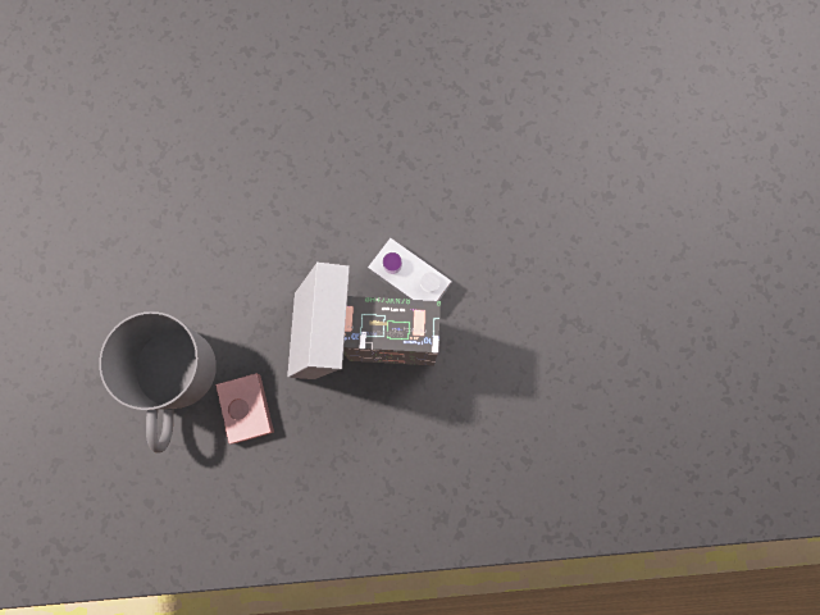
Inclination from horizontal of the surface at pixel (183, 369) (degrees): 0
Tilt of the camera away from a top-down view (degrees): 10
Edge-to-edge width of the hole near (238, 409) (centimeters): 2.1
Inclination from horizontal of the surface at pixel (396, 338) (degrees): 0
